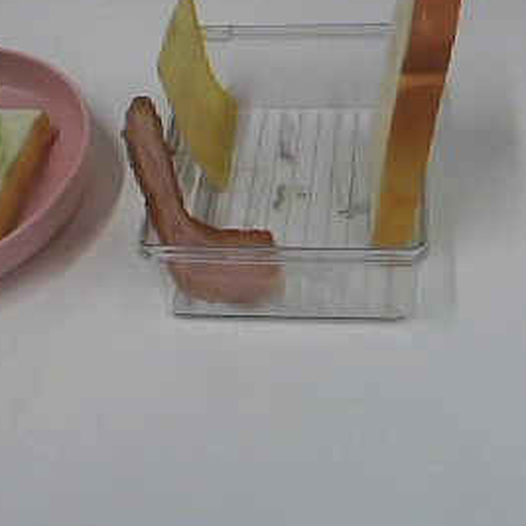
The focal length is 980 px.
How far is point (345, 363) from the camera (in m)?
0.457
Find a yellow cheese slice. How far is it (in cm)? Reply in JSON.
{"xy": [203, 107], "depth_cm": 53.1}
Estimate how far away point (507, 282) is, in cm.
48.5
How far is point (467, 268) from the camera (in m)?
0.493
